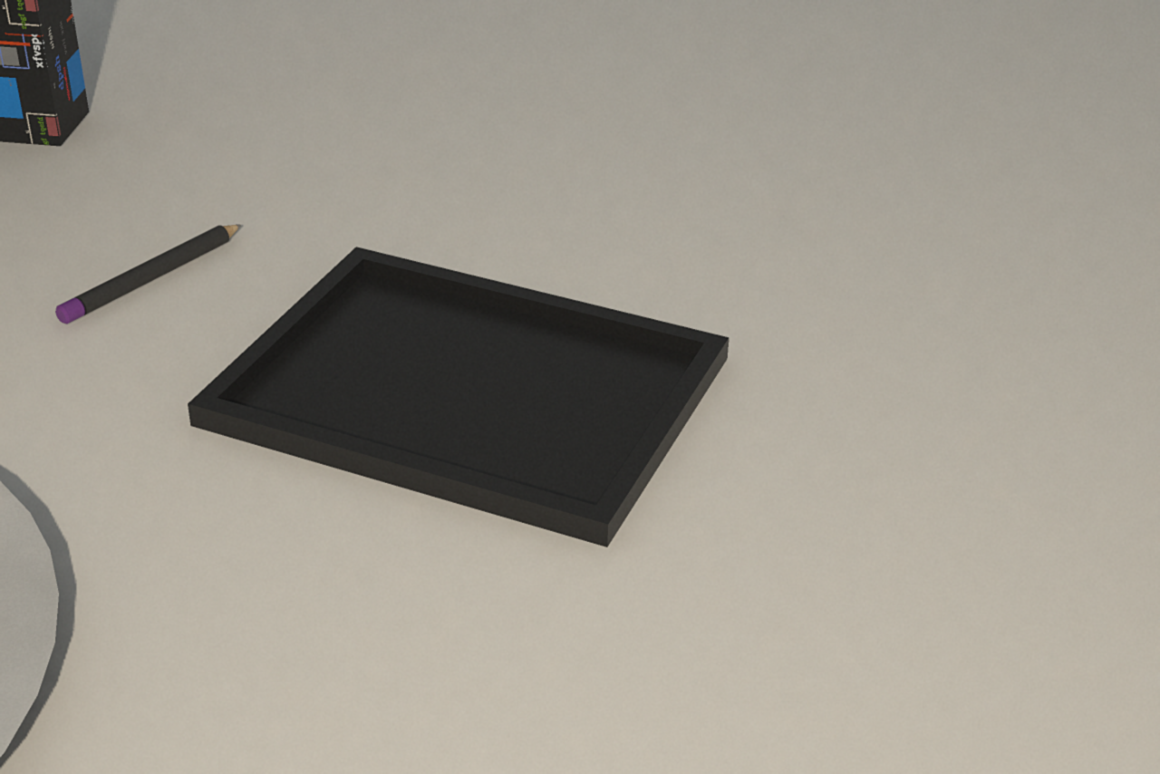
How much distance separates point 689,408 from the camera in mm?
623

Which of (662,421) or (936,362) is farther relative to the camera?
(936,362)

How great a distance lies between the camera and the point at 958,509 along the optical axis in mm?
586

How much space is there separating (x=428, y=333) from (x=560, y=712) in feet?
0.686

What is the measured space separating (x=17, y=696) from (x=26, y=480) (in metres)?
0.124

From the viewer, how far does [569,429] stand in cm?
61.5

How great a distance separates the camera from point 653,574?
0.555 metres

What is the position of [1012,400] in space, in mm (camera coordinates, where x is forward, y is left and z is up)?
(641, -166, -5)

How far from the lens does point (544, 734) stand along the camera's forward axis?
49.5 cm

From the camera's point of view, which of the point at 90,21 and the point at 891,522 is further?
the point at 90,21

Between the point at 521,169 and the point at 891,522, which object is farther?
the point at 521,169

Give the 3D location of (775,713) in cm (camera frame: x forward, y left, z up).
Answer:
(50.4, -5.9, -9.9)

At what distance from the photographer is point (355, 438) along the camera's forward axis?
1.955ft

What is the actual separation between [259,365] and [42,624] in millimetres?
159

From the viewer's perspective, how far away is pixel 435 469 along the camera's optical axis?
0.582 m

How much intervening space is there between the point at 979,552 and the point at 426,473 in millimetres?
191

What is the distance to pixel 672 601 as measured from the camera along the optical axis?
544 mm
